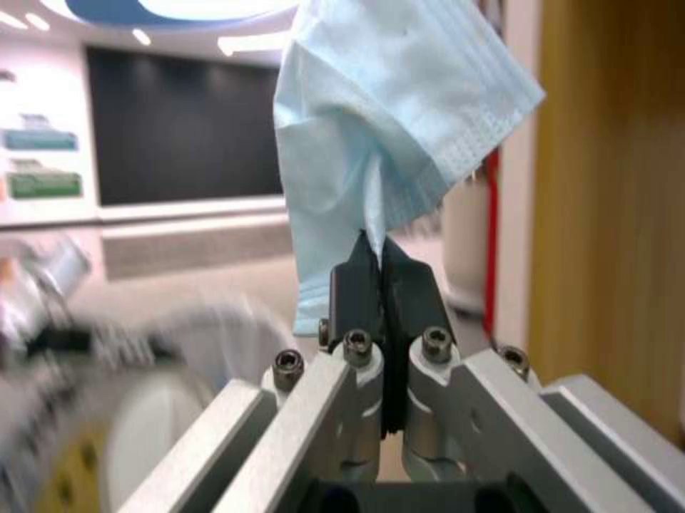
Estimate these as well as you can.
**how far the surface at (564, 25) from the crumpled sheet @ (385, 120)**
32.5 cm

**how far the surface at (650, 203) from the surface at (612, 249)**
9.6 cm

**how far the surface at (581, 149) from the surface at (660, 273)**
25.1 cm

